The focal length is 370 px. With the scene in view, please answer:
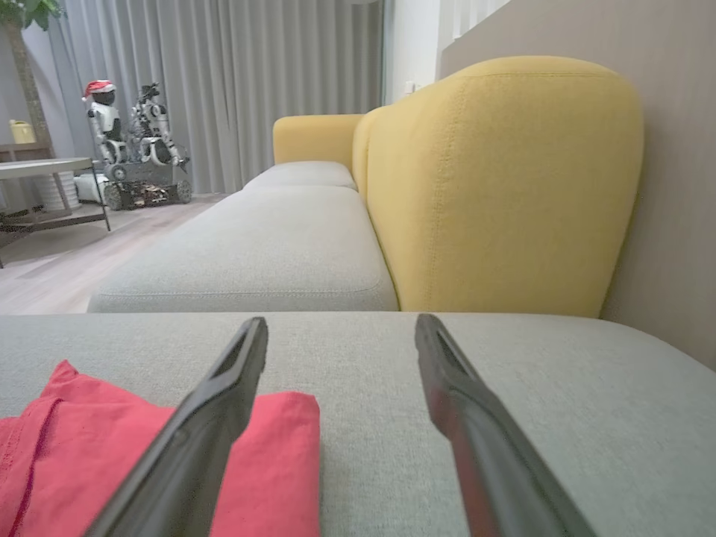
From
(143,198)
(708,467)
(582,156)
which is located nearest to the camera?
(708,467)

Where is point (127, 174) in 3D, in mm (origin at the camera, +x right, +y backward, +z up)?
(-1930, -3012, 792)

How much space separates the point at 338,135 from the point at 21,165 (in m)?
1.92

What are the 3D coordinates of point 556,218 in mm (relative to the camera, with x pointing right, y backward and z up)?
(274, -532, 69)

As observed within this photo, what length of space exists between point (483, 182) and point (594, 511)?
15.85 inches

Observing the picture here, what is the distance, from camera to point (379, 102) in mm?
3601

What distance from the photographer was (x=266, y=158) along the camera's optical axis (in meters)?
3.69

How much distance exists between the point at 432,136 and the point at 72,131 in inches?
163.65

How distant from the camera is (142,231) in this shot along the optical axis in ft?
7.62

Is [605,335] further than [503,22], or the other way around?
[503,22]

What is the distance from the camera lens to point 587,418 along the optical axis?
28.5 cm

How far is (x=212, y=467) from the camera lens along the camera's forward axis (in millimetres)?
68

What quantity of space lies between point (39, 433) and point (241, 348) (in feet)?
0.58

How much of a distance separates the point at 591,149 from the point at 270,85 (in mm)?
3537

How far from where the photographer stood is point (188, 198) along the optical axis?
327.3 cm

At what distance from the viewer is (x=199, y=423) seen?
0.233 ft

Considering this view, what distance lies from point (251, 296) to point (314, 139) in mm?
2431

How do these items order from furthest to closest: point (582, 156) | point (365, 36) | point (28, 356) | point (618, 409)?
1. point (365, 36)
2. point (582, 156)
3. point (28, 356)
4. point (618, 409)

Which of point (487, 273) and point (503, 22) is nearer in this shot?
point (487, 273)

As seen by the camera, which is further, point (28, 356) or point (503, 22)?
point (503, 22)

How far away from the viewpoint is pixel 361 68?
3.51 m

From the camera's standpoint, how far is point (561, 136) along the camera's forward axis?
500mm

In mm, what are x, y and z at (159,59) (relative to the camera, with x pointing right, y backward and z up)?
(-1800, -3332, 1897)
